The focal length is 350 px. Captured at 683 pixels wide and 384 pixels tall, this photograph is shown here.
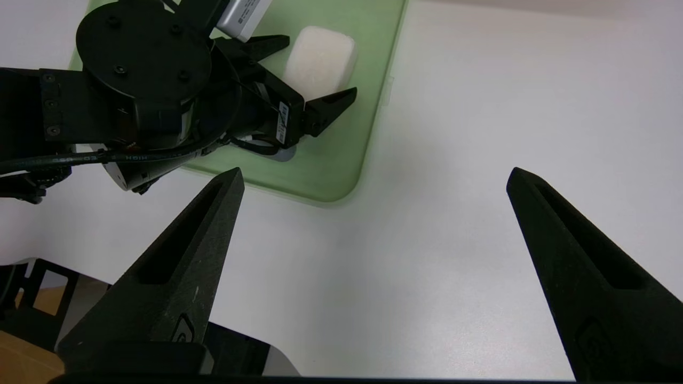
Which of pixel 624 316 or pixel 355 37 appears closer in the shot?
pixel 624 316

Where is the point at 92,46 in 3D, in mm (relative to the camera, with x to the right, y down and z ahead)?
(-122, -72, 166)

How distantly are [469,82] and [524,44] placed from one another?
61 millimetres

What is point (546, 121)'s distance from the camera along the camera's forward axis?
310mm

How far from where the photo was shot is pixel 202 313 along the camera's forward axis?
8.6cm

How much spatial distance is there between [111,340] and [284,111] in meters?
0.23

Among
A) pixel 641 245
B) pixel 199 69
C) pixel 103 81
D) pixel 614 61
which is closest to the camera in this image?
pixel 103 81

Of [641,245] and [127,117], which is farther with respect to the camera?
[641,245]

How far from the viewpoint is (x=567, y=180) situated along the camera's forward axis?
0.30 m

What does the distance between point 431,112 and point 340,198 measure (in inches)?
4.74

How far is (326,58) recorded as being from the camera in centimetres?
33.0

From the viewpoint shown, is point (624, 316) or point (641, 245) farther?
point (641, 245)

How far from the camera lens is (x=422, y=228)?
1.047 ft

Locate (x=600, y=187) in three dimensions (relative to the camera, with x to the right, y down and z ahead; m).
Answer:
(0.220, -0.006, 0.295)

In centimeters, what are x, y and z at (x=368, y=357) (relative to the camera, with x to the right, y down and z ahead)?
(2.2, 14.8, 31.3)

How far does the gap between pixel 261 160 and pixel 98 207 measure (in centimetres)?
20.5

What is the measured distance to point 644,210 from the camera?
0.29m

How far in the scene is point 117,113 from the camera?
0.18 m

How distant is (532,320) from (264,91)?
292mm

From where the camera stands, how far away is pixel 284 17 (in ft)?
1.23

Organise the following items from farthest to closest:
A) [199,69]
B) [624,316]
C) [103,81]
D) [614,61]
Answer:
1. [614,61]
2. [199,69]
3. [103,81]
4. [624,316]

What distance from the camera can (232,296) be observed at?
1.136 ft
